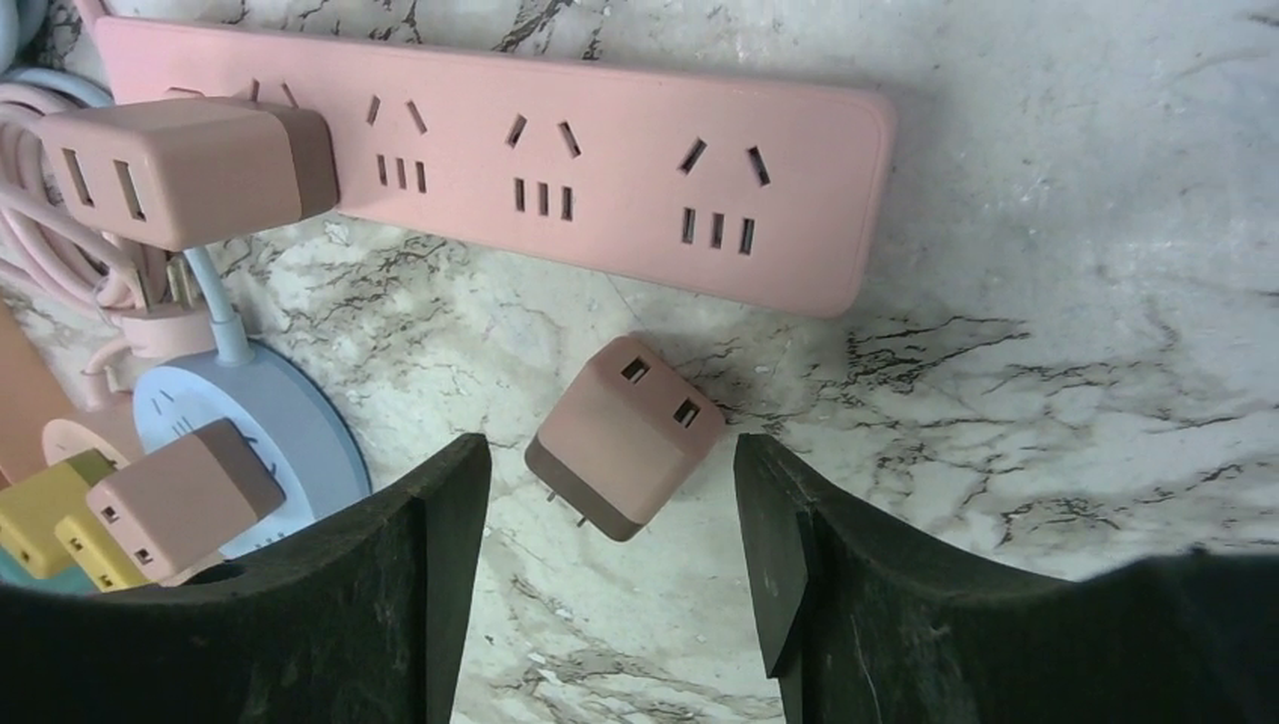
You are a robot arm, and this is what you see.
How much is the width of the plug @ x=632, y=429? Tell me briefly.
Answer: roughly 39 millimetres
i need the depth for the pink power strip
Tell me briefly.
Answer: About 134 millimetres from the camera.
